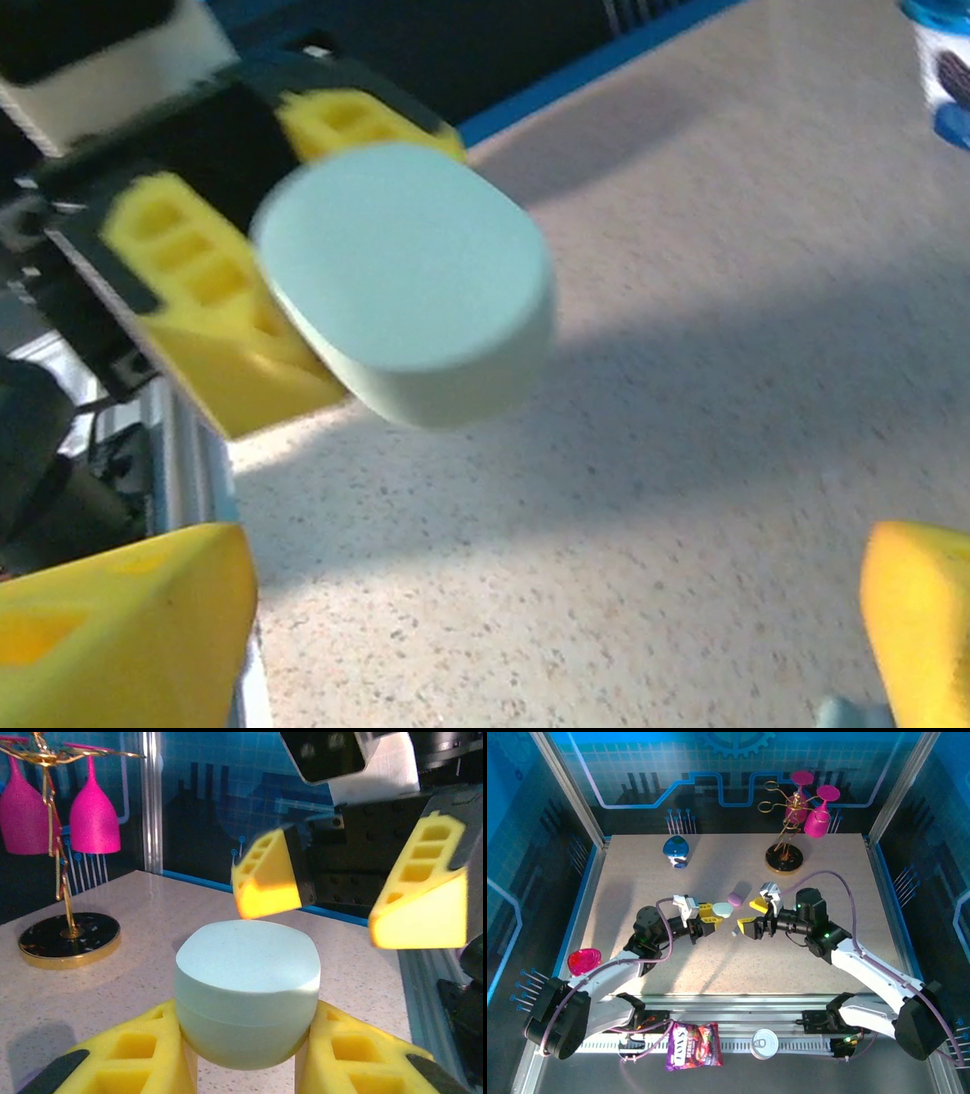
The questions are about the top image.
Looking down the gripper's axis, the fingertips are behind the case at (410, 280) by 4 centimetres.
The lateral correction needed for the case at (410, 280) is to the left.
